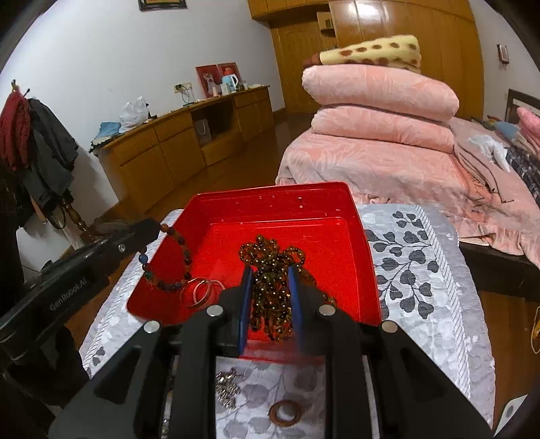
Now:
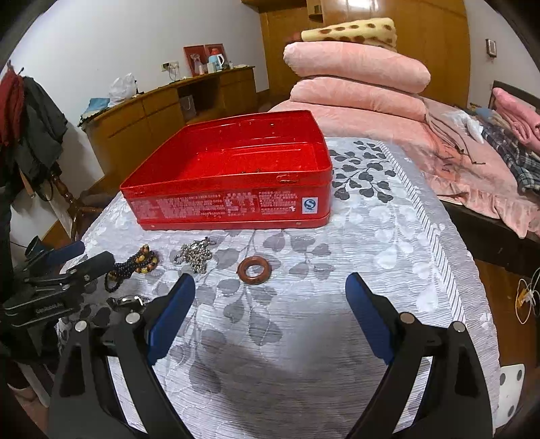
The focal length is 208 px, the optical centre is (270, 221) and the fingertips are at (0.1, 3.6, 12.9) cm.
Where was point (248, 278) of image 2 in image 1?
[279, 420]
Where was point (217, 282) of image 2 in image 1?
[248, 419]
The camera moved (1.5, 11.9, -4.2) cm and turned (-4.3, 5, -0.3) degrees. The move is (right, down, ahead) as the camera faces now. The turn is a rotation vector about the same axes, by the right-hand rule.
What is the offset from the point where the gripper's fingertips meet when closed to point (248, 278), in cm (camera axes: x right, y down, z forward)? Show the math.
Same point in image 1: (279, 420)
Lens distortion: too large to triangulate
Estimated depth ≈ 17.4 cm
Right of the camera = (x − centre x) × depth / focal length = (248 − 270) × 17.4 / 208 = -1.8 cm
Down from the camera = (y − centre y) × depth / focal length = (278 − 221) × 17.4 / 208 = 4.8 cm
Offset = (right, down, depth) − fingertips = (-1.8, 4.8, 17.4) − (0.1, 3.6, 12.9) = (-1.9, 1.2, 4.5) cm
Between the fingers? no
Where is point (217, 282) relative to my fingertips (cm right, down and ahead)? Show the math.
Same point in image 1: (248, 419)
Lens distortion: too large to triangulate
Estimated depth ≈ 17.9 cm
Right of the camera ≈ -4.8 cm
Down from the camera ≈ 5.6 cm
Offset = (right, down, depth) − fingertips = (-4.8, 5.6, 17.9) − (0.1, 3.6, 12.9) = (-4.9, 2.0, 5.0) cm
Between the fingers? no
